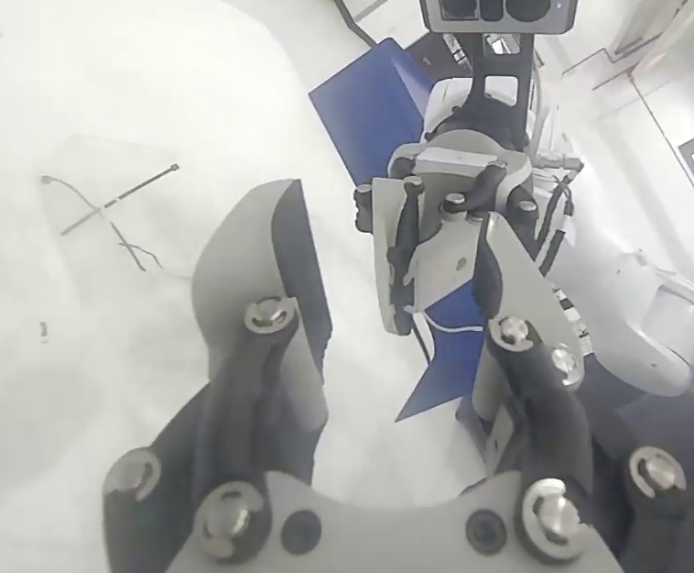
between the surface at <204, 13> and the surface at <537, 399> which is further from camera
surface at <204, 13>
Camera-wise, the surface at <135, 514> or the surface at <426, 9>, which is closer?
surface at <135, 514>
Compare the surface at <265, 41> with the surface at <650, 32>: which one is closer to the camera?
surface at <265, 41>
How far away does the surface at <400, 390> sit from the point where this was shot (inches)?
21
